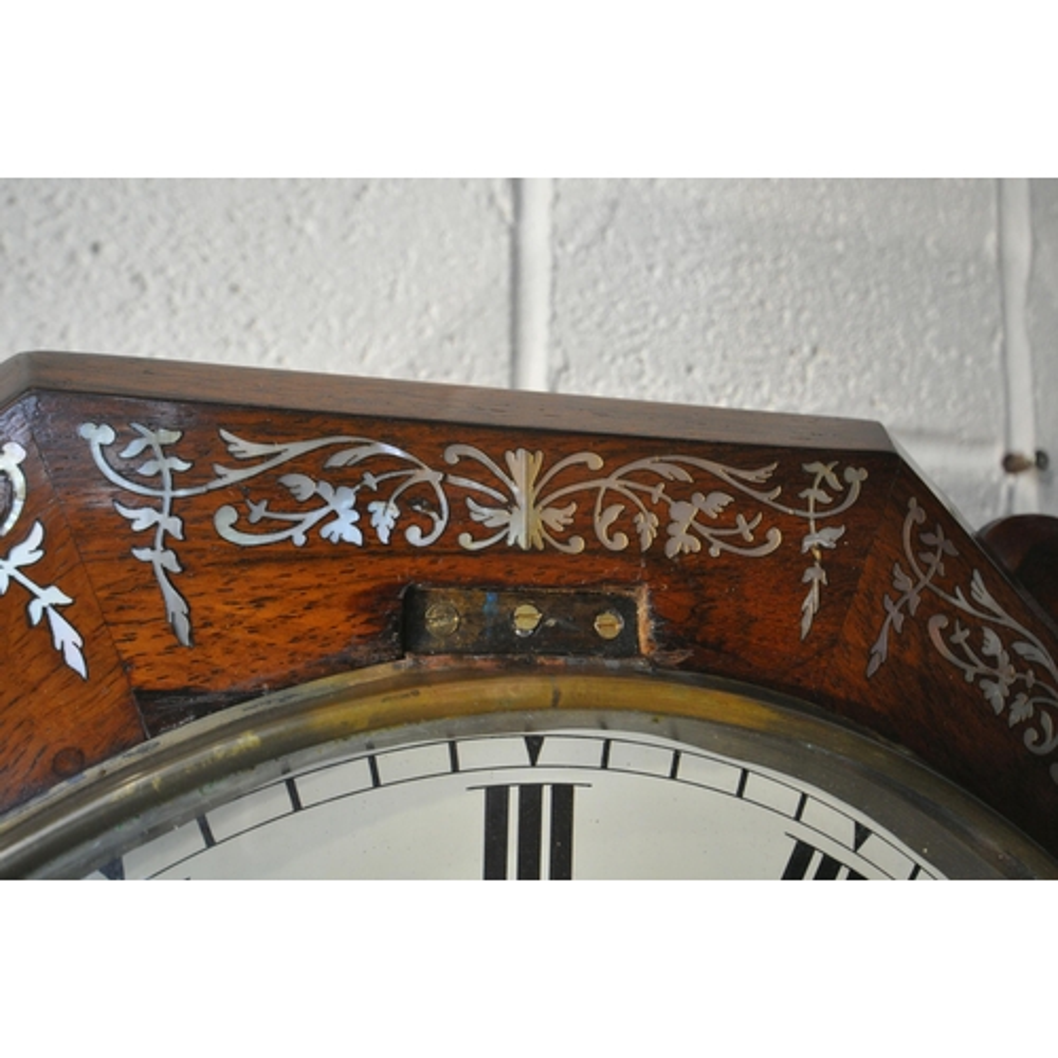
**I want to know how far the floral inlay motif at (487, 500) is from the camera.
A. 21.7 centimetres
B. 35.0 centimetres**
B. 35.0 centimetres

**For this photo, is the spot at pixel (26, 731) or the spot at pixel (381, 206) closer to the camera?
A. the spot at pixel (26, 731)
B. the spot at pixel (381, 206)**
A. the spot at pixel (26, 731)

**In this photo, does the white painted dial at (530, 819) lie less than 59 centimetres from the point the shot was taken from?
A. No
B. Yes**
B. Yes

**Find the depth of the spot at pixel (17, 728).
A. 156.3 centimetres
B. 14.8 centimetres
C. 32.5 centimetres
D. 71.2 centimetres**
C. 32.5 centimetres

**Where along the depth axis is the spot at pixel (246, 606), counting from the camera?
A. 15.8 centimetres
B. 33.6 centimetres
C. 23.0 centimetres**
B. 33.6 centimetres

